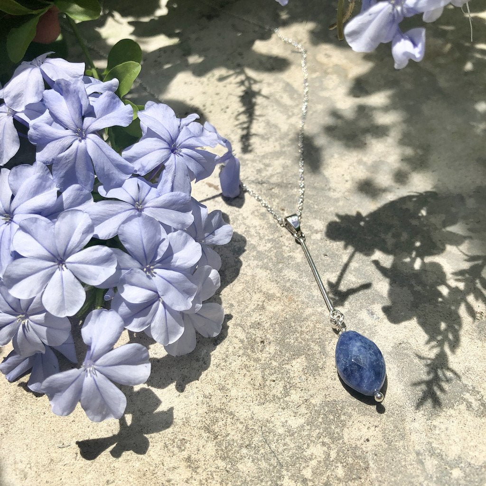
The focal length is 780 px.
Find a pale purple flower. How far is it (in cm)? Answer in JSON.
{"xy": [58, 262], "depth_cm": 17.9}
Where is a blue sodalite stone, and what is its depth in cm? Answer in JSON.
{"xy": [360, 363], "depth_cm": 20.0}
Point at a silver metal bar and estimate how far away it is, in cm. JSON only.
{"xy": [301, 239], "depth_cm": 23.5}
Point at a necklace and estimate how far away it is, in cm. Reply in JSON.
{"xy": [349, 344], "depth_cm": 20.5}
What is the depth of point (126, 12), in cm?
31.1
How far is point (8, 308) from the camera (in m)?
0.18
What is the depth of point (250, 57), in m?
0.29
